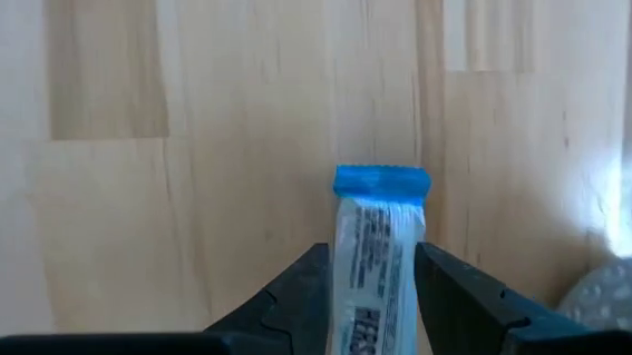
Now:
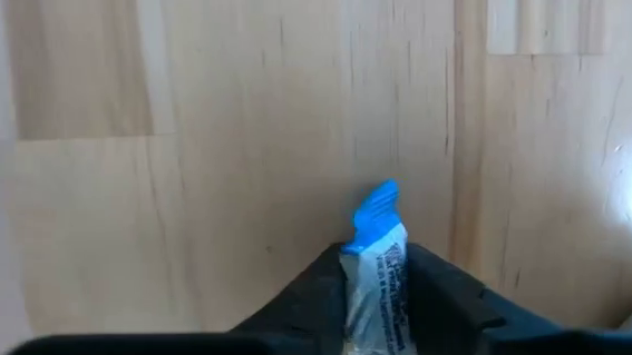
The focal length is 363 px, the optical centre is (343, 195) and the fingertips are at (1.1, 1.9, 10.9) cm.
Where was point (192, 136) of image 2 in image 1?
[202, 138]
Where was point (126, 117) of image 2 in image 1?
[145, 119]
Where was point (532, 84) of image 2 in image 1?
[481, 95]
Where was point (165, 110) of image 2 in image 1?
[179, 115]
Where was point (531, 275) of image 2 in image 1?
[490, 254]
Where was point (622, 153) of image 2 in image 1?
[556, 152]
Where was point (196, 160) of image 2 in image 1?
[205, 160]
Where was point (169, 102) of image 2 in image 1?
[183, 109]
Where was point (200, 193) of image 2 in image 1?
[208, 189]
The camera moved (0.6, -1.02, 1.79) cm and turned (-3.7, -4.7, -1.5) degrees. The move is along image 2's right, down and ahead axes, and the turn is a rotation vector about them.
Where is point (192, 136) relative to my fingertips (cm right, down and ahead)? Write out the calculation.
Same point in image 1: (202, 138)
Lens distortion: small
Without the rotation = (202, 138) rotated by (3.7, 4.7, 1.5) degrees = (236, 112)
Disparity in x = 236 - 192 = 44 px
Pixels from centre = 236 - 343 = -107 px
Depth = (focal length * move right - pixels from centre * move ahead) / disparity = (363 * 0.6 - (-107) * 1.79) / 44 = (217.8 - (-191.53)) / 44 = 409.33 / 44 = 9.3 cm
Right of the camera = (x - centre x) * depth / focal length = (192 - 343) * 9.3 / 363 = -3.9 cm
Down from the camera = (y - centre y) * depth / focal length = (136 - 195) * 9.3 / 363 = -1.5 cm
Offset = (right, down, depth) - fingertips = (-3.9, -1.5, 9.3) - (1.1, 1.9, 10.9) = (-5.0, -3.4, -1.6) cm
Between the fingers? no
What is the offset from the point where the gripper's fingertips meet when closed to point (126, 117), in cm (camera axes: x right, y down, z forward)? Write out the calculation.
Same point in image 1: (145, 119)
Lens distortion: small
Without the rotation = (145, 119) rotated by (3.7, 4.7, 1.5) degrees = (182, 93)
Disparity in x = 182 - 126 = 56 px
Pixels from centre = 182 - 343 = -161 px
Depth = (focal length * move right - pixels from centre * move ahead) / disparity = (363 * 0.6 - (-161) * 1.79) / 56 = (217.8 - (-288.19)) / 56 = 505.99 / 56 = 9.0 cm
Right of the camera = (x - centre x) * depth / focal length = (126 - 343) * 9.0 / 363 = -5.4 cm
Down from the camera = (y - centre y) * depth / focal length = (117 - 195) * 9.0 / 363 = -1.9 cm
Offset = (right, down, depth) - fingertips = (-5.4, -1.9, 9.0) - (1.1, 1.9, 10.9) = (-6.5, -3.8, -1.9) cm
Between the fingers? no
